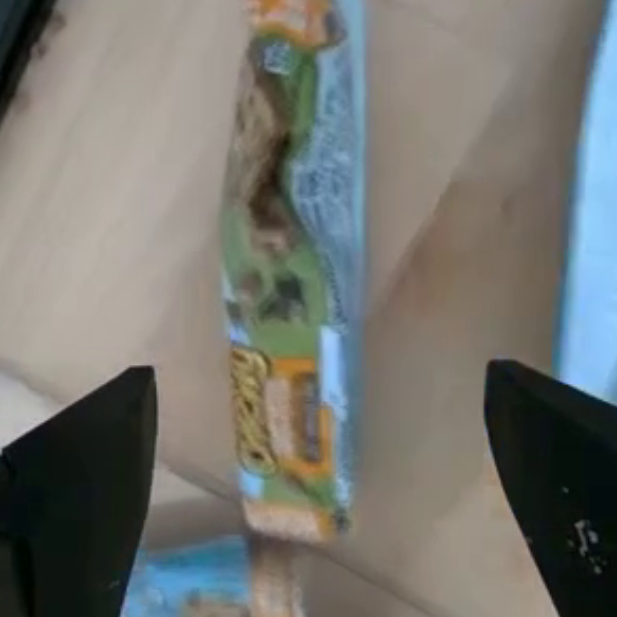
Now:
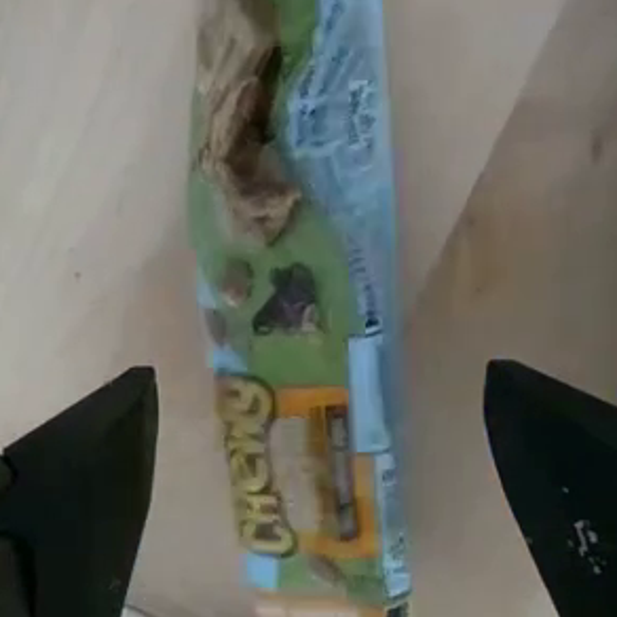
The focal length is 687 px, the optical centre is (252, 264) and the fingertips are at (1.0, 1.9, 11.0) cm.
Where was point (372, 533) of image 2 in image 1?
[329, 462]
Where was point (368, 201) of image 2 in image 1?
[344, 237]
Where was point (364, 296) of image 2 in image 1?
[335, 302]
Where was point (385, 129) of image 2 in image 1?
[360, 189]
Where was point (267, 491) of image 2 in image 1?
[259, 427]
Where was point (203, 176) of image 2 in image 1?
[233, 212]
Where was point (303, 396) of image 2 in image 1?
[289, 365]
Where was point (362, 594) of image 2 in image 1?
[318, 505]
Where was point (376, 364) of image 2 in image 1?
[339, 348]
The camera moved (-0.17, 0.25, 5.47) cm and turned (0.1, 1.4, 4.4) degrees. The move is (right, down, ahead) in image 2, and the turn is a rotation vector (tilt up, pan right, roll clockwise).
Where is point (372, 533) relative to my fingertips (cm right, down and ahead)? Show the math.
Same point in image 1: (329, 462)
Lens distortion: small
Corrected for the turn = (329, 462) rotated by (-0.1, -1.4, -4.4) degrees = (327, 457)
Disparity in y = 457 - 533 = -76 px
Pixels from centre = 457 - 264 = 193 px
Depth = (focal length * move down - pixels from centre * move ahead) / disparity = (687 * 0.25 - 193 * 5.47) / (-76) = (171.75 - 1055.71) / (-76) = -883.96 / (-76) = 11.6 cm
Right of the camera = (x - centre x) * depth / focal length = (372 - 252) * 11.6 / 687 = 2.0 cm
Down from the camera = (y - centre y) * depth / focal length = (533 - 264) * 11.6 / 687 = 4.5 cm
From the fingertips = (right, down, depth) - fingertips = (2.0, 4.5, 11.6) - (1.0, 1.9, 11.0) = (1.0, 2.6, 0.6) cm
If I closed now, would that point be between the fingertips? no
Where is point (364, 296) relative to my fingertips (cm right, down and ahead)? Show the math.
Same point in image 1: (335, 302)
Lens distortion: small
Corrected for the turn = (335, 302) rotated by (-0.1, -1.4, -4.4) degrees = (321, 297)
Disparity in x = 321 - 364 = -43 px
Pixels from centre = 321 - 252 = 69 px
Depth = (focal length * move right - pixels from centre * move ahead) / disparity = (687 * (-0.17) - 69 * 5.47) / (-43) = (-116.79 - 377.43) / (-43) = -494.22 / (-43) = 11.5 cm
Right of the camera = (x - centre x) * depth / focal length = (364 - 252) * 11.5 / 687 = 1.9 cm
Down from the camera = (y - centre y) * depth / focal length = (296 - 264) * 11.5 / 687 = 0.5 cm
From the fingertips = (right, down, depth) - fingertips = (1.9, 0.5, 11.5) - (1.0, 1.9, 11.0) = (0.9, -1.4, 0.5) cm
If I closed now, would that point be between the fingertips? maybe
